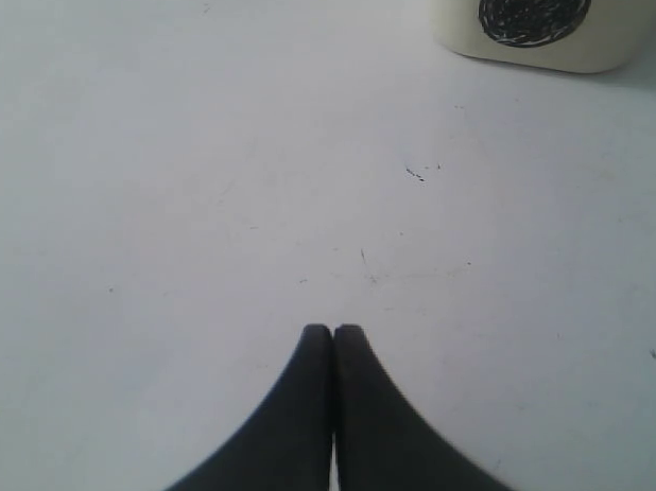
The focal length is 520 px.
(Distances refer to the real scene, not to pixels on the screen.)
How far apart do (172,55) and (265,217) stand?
0.190 metres

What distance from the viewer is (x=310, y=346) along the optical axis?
0.341 feet

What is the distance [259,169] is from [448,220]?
0.115 m

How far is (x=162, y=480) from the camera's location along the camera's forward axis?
20.0 centimetres

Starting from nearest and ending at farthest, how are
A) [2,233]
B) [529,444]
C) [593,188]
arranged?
[529,444], [2,233], [593,188]

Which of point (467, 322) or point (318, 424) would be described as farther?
point (467, 322)

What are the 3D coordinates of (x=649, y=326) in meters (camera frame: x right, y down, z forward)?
(0.149, 0.037, 0.247)

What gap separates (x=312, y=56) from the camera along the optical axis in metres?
0.398

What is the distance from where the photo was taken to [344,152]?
0.324 metres

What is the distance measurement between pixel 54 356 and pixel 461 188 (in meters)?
0.225

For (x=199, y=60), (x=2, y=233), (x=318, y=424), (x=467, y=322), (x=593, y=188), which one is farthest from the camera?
(x=199, y=60)

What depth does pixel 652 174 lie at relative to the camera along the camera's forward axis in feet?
1.035

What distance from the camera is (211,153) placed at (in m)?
0.321

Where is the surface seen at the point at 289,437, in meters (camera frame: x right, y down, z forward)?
(-0.005, 0.027, 0.075)

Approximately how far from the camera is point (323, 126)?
341mm

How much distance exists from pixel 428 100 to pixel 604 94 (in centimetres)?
12.4

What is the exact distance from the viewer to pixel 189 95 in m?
0.361

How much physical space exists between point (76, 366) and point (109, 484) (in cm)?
5.4

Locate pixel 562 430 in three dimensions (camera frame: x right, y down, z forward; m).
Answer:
(0.094, 0.074, 0.215)

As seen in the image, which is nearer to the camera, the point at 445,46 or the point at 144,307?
the point at 144,307

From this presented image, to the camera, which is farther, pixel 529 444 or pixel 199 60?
pixel 199 60

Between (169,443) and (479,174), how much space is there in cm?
22.0

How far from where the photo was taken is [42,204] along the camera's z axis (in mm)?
290
